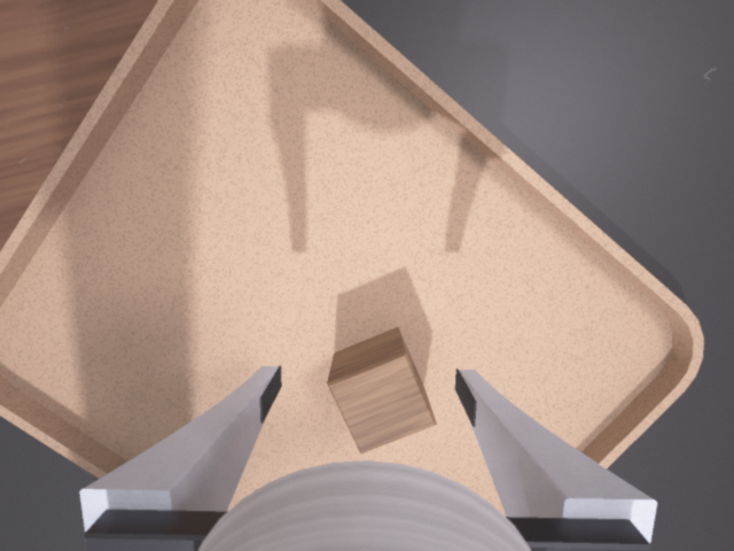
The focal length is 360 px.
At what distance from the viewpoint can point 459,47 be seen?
0.176 metres

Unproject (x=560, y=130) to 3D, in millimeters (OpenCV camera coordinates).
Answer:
(98, -74, 183)

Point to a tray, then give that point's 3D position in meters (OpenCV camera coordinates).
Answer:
(311, 251), at (-0.029, -0.012, 0.190)

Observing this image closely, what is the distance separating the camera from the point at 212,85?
0.577 ft

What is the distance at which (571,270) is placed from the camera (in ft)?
0.630

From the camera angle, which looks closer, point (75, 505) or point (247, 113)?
point (247, 113)

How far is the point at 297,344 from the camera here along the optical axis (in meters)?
0.198

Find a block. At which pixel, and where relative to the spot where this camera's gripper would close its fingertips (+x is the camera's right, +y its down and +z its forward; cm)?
[380, 390], offset (0.5, 1.1, 1.8)

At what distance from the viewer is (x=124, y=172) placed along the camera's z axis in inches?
7.19

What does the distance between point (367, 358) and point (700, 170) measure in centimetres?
19.7

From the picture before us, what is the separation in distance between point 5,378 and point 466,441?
0.263m

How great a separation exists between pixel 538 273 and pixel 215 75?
193mm

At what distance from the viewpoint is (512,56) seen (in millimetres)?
177

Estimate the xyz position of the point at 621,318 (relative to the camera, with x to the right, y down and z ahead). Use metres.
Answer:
(0.139, 0.024, 0.197)

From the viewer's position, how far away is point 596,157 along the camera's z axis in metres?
0.185

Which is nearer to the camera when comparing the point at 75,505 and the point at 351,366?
the point at 351,366

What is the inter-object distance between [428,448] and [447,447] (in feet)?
0.037

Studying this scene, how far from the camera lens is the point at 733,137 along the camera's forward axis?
18.4 centimetres
